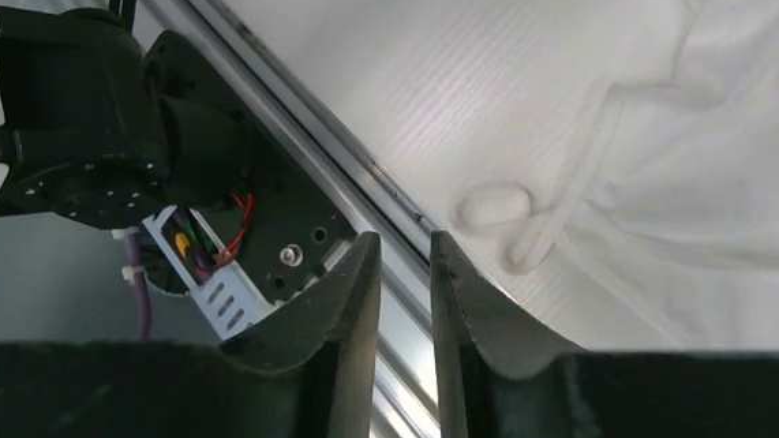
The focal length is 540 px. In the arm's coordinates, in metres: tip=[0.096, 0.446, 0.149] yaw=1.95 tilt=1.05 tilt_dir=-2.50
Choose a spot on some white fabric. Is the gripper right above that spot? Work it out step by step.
White fabric: pixel (599, 29)
Going straight down, the gripper lands at: (516, 239)
Error right in the picture ≈ 0.046 m
Error up in the picture ≈ 0.103 m
Picture right, in the arm's axes = (cos(yaw), sin(yaw)) = (cos(1.95), sin(1.95)) = (-0.370, 0.929)
Picture up, in the arm's axes = (-sin(yaw), cos(yaw)) = (-0.929, -0.370)
Move = error right × picture right + error up × picture up = 0.046 × (-0.370, 0.929) + 0.103 × (-0.929, -0.370) = (-0.113, 0.005) m
Goal = tip + move = (0.096, 0.446) + (-0.113, 0.005) = (-0.017, 0.451) m
Length of the move = √((-0.113)² + 0.005²) = 0.113 m
Lined up (within 0.02 m)? 0.113 ≥ 0.02, so no
